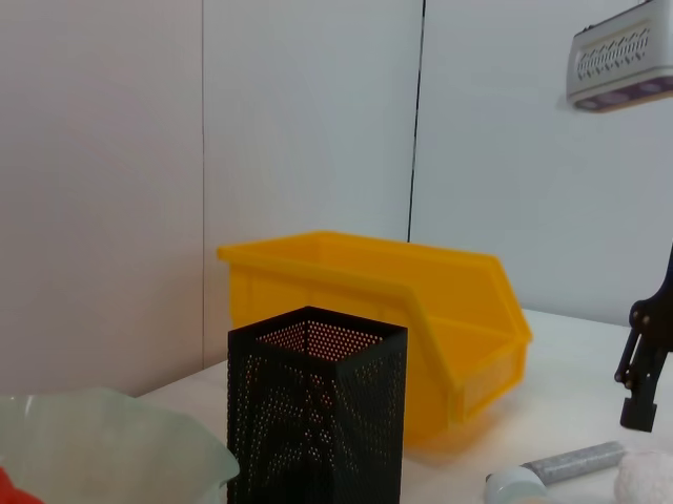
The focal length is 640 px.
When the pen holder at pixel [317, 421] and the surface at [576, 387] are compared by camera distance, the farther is the surface at [576, 387].
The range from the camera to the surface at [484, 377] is 44.3 centimetres.
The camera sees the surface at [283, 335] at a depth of 37.3 centimetres.
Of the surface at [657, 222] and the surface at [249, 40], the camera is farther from the surface at [657, 222].
